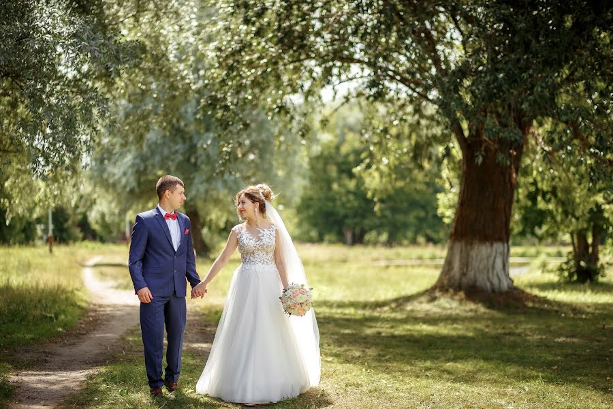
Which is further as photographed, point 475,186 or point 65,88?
point 475,186

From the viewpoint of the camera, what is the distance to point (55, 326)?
1176 centimetres

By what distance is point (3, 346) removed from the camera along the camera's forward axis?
9.80 m

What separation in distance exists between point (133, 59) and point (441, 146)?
960 cm

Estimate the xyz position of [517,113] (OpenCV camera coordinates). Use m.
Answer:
(4.41, -1.90, 15.00)

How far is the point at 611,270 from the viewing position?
1210 inches

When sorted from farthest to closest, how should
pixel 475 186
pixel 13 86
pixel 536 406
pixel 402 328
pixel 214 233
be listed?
1. pixel 214 233
2. pixel 475 186
3. pixel 402 328
4. pixel 13 86
5. pixel 536 406

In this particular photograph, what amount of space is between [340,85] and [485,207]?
4.82 metres

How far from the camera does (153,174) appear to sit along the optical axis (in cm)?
2897

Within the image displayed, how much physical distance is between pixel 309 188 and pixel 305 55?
4233 cm

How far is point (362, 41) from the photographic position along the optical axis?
13797 millimetres

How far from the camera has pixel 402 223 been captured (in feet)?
189

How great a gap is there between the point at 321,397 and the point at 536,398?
229 centimetres

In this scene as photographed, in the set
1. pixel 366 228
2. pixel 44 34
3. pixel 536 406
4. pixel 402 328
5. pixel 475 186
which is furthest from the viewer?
pixel 366 228

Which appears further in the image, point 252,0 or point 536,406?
point 252,0

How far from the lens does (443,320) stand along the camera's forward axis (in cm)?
1486

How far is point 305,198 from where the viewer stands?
58312 mm

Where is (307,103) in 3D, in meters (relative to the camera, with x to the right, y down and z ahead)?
(0.02, -2.41, 17.19)

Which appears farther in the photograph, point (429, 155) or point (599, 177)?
point (429, 155)

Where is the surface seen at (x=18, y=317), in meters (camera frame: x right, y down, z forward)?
(-4.75, 1.86, 11.84)

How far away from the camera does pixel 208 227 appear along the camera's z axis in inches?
1427

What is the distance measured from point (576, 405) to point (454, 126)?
232 inches

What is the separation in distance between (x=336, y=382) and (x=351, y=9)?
8.34 metres
